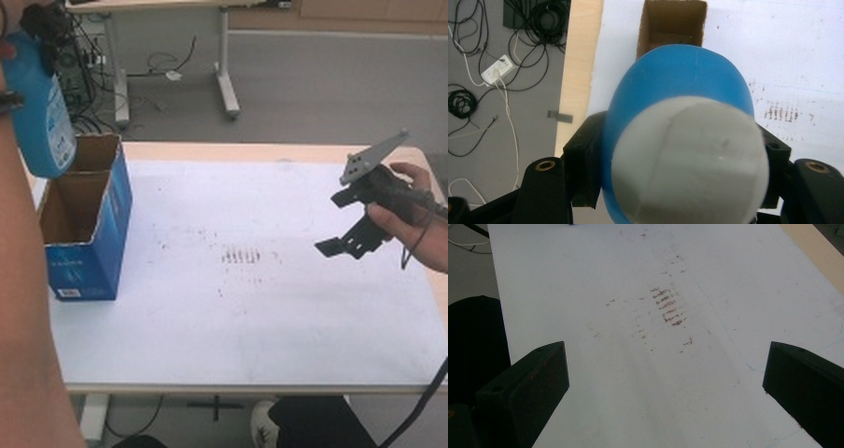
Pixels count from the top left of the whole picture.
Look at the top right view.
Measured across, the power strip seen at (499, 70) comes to 0.10 m.
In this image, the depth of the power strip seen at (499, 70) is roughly 1.22 m.
